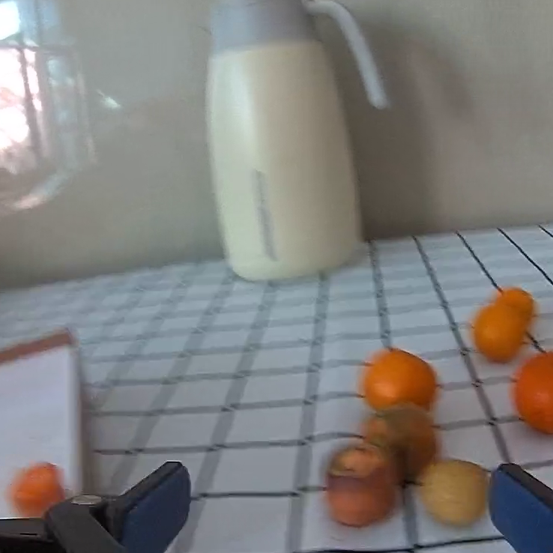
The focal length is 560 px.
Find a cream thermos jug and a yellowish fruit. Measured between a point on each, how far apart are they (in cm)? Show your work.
Cream thermos jug: at (281, 148), depth ~ 46.7 cm
Yellowish fruit: at (453, 491), depth ~ 20.5 cm
Offset in the image plane ~ 24.2 cm
Depth offset = 46.7 - 20.5 = 26.2 cm
Straight-line distance = sqrt(offset in the image plane**2 + depth offset**2) = sqrt(24.2**2 + 26.2**2) = 35.7 cm
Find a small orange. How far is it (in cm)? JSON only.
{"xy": [37, 488], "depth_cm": 21.8}
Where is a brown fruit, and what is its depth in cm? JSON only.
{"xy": [363, 485], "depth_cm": 21.1}
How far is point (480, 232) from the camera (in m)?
0.59
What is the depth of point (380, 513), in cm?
21.5
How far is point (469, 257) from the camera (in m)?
0.52
